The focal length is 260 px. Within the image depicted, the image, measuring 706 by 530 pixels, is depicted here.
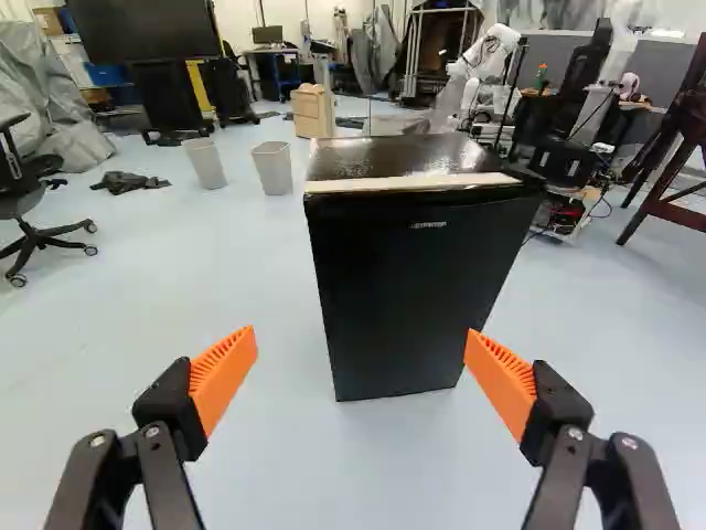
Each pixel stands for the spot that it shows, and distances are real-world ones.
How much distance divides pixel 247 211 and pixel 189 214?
1.499 feet

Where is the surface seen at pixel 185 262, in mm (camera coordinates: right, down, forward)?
(-1082, -90, 1596)

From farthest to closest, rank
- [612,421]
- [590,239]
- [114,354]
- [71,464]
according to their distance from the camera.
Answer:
[590,239]
[114,354]
[612,421]
[71,464]

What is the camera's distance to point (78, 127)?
2905mm

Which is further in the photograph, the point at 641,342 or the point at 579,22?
the point at 579,22

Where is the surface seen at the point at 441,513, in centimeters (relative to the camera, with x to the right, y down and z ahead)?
(21.7, 65.7, 72.1)

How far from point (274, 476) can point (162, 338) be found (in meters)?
0.803

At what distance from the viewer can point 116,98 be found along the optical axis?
4.533 meters

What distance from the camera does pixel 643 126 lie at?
2.136 m

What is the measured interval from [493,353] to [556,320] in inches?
55.20

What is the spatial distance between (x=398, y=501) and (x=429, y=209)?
799 mm

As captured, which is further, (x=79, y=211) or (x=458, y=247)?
(x=79, y=211)

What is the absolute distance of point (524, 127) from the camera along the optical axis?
2402 mm

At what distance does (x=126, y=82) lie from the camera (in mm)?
3837

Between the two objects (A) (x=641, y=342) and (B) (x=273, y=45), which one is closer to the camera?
(A) (x=641, y=342)

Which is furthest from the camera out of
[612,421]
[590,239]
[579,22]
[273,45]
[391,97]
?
[391,97]

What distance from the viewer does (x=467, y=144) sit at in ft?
2.377

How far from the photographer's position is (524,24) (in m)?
2.601

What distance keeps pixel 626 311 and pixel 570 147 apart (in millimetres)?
914

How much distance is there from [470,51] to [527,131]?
0.876 metres

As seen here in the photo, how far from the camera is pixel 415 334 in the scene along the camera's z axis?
2.445ft

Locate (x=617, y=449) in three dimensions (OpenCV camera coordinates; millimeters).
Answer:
(96, 65, 96)

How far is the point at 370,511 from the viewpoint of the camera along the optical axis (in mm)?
719
